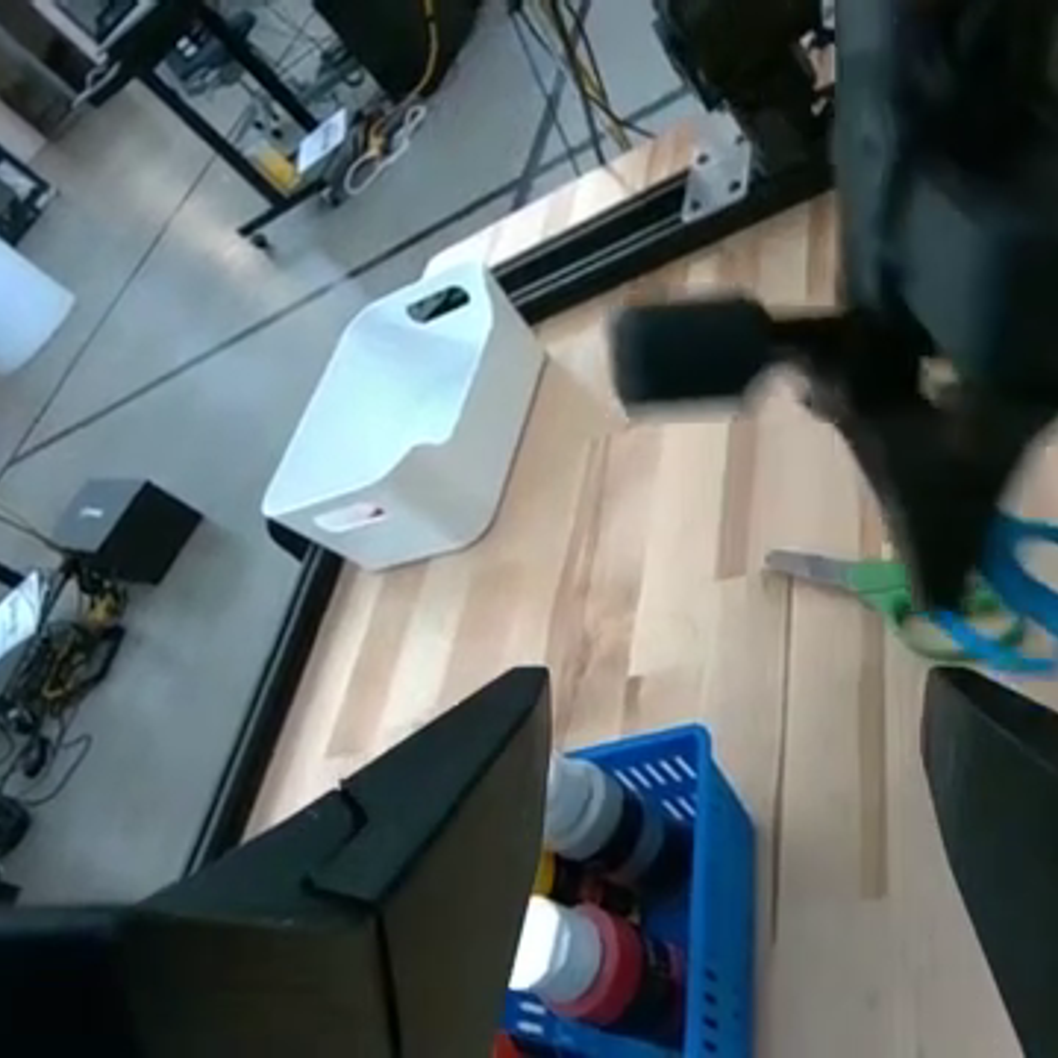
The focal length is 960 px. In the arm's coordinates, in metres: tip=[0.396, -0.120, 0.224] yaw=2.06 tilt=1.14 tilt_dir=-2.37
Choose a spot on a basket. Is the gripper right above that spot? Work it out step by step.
Basket: pixel (662, 765)
Where the gripper would land: right of the picture
Gap right in the picture ≈ -0.131 m
Gap up in the picture ≈ 0.114 m
Picture right, in the arm's axes = (cos(yaw), sin(yaw)) = (cos(2.06), sin(2.06)) = (-0.470, 0.883)
Picture up, in the arm's axes = (-sin(yaw), cos(yaw)) = (-0.883, -0.470)
Move = gap right · picture right + gap up · picture up = -0.131 · (-0.470, 0.883) + 0.114 · (-0.883, -0.470) = (-0.039, -0.169) m
Target = tip + move = (0.396, -0.120) + (-0.039, -0.169) = (0.357, -0.289) m
Length of the move = √((-0.039)² + (-0.169)²) = 0.173 m
Lined up (within 0.02 m)? 0.173 ≥ 0.02, so no
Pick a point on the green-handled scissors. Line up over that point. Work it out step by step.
Green-handled scissors: pixel (871, 577)
Where the gripper would land: right of the picture
Gap right in the picture ≈ -0.050 m
Gap up in the picture ≈ 0.196 m
Picture right, in the arm's axes = (cos(yaw), sin(yaw)) = (cos(2.06), sin(2.06)) = (-0.470, 0.883)
Picture up, in the arm's axes = (-sin(yaw), cos(yaw)) = (-0.883, -0.470)
Move = gap right · picture right + gap up · picture up = -0.050 · (-0.470, 0.883) + 0.196 · (-0.883, -0.470) = (-0.150, -0.136) m
Target = tip + move = (0.396, -0.120) + (-0.150, -0.136) = (0.246, -0.256) m
Length of the move = √((-0.150)² + (-0.136)²) = 0.202 m
Lined up before the move (within 0.02 m)? 0.202 ≥ 0.02, so no
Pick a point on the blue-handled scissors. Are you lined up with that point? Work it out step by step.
Blue-handled scissors: pixel (1035, 601)
Where the gripper would land: right of the picture
Gap right in the picture ≈ 0.017 m, after correcting for the viewing angle (in raw pixels, the point is left of the landing spot)
Gap up in the picture ≈ 0.123 m
Picture right, in the arm's axes = (cos(yaw), sin(yaw)) = (cos(2.06), sin(2.06)) = (-0.470, 0.883)
Picture up, in the arm's axes = (-sin(yaw), cos(yaw)) = (-0.883, -0.470)
Move = gap right · picture right + gap up · picture up = 0.017 · (-0.470, 0.883) + 0.123 · (-0.883, -0.470) = (-0.117, -0.043) m
Target = tip + move = (0.396, -0.120) + (-0.117, -0.043) = (0.279, -0.163) m
Length of the move = √((-0.117)² + (-0.043)²) = 0.125 m
Lined up (within 0.02 m)? 0.125 ≥ 0.02, so no
